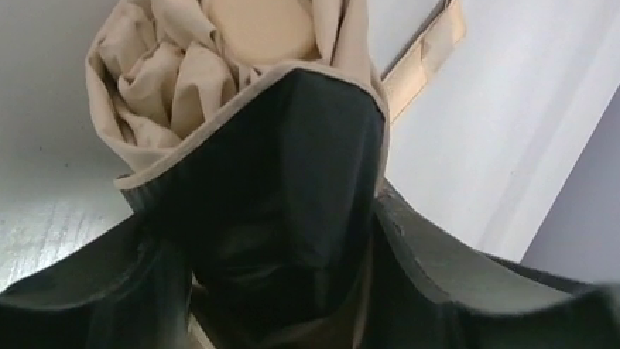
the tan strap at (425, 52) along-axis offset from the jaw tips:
8.9 centimeters
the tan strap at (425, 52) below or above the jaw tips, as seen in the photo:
above
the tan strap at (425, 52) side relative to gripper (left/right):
right
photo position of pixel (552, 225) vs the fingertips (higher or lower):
lower
